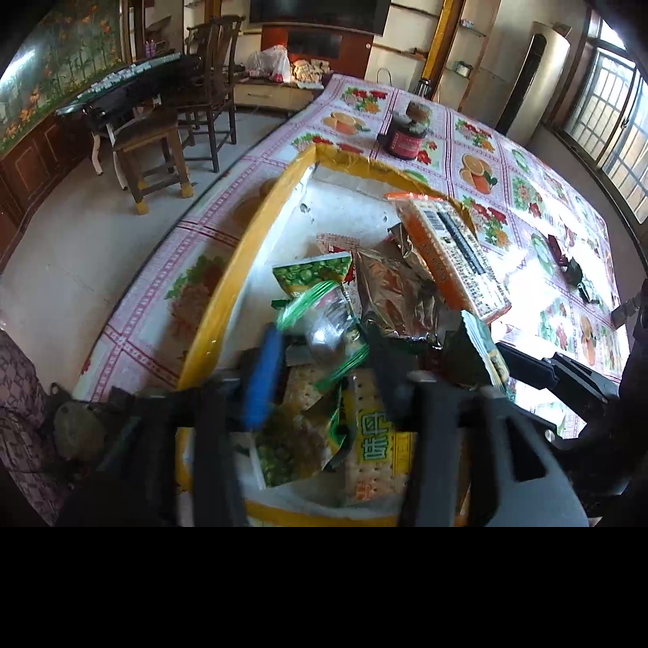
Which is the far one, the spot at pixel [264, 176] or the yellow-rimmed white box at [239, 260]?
the spot at pixel [264, 176]

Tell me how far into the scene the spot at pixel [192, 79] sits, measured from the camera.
about 42.0 in

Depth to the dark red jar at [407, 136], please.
about 11.9 in

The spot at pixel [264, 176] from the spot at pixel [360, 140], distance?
about 6.9 in

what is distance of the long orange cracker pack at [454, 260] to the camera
about 5.8 in

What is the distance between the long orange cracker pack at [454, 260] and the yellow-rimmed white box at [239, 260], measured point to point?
about 5.4 in

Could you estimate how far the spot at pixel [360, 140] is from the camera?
about 13.5 in

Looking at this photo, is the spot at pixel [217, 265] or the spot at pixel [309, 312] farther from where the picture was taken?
the spot at pixel [217, 265]

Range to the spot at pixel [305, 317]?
about 4.7 in

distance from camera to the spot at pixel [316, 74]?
about 65.5 in

